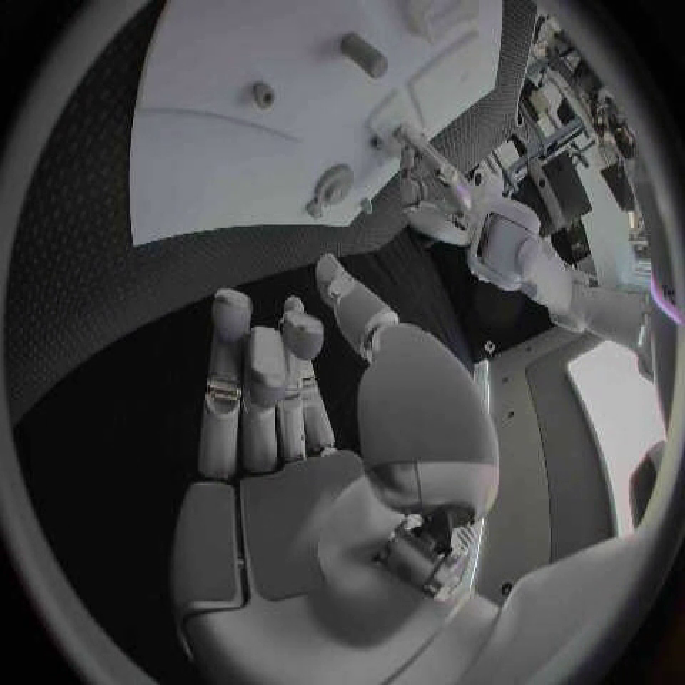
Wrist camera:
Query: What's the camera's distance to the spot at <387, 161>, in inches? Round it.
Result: Around 10 in
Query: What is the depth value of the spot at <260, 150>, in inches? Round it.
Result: Around 5 in
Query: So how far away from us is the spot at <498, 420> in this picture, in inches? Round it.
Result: Around 72 in
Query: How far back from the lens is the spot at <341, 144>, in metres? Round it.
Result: Around 0.17 m
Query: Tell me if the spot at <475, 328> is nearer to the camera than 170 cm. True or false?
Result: False
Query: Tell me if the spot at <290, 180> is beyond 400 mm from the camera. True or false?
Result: False
